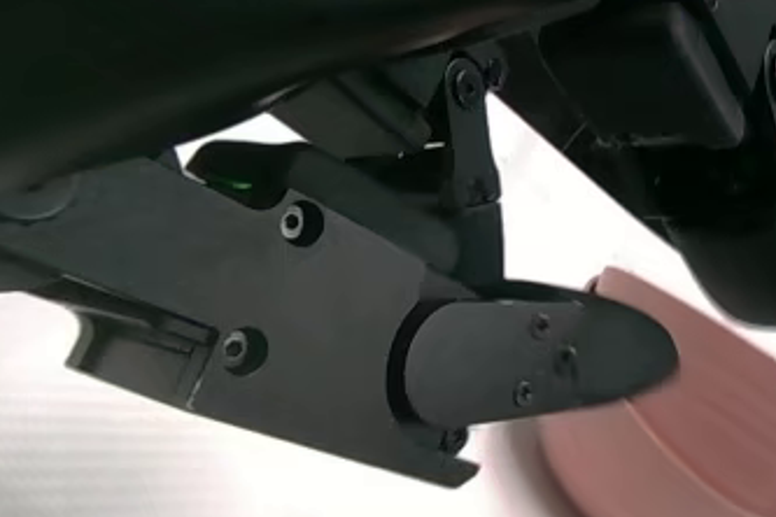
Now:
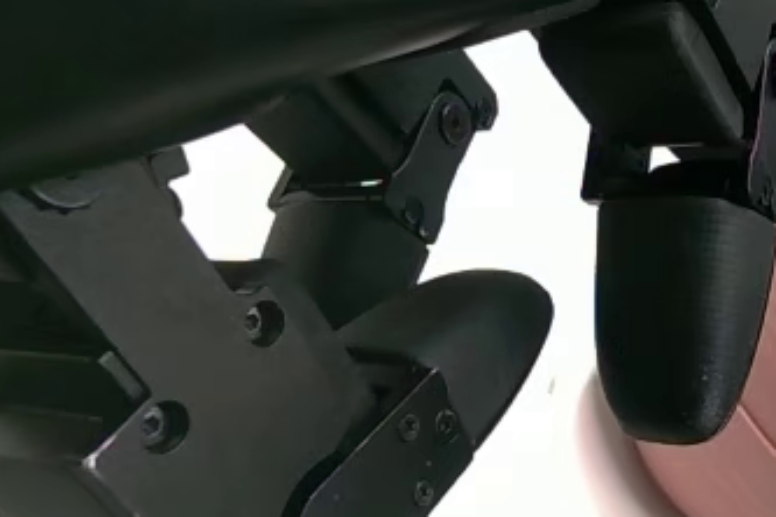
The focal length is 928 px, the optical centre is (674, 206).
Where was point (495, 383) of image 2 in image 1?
on the gripper
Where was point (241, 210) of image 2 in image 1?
hidden
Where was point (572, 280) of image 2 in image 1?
hidden
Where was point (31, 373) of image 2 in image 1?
on the gripper
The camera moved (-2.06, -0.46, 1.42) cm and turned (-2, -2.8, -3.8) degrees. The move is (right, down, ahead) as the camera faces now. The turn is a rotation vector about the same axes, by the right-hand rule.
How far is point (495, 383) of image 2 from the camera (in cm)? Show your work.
In image 1: it moves with the camera, so can't triangulate
Depth by eye ~ 12.0 cm
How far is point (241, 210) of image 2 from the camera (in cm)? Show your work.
In image 1: hidden, so can't triangulate
Depth by eye ~ 25.9 cm
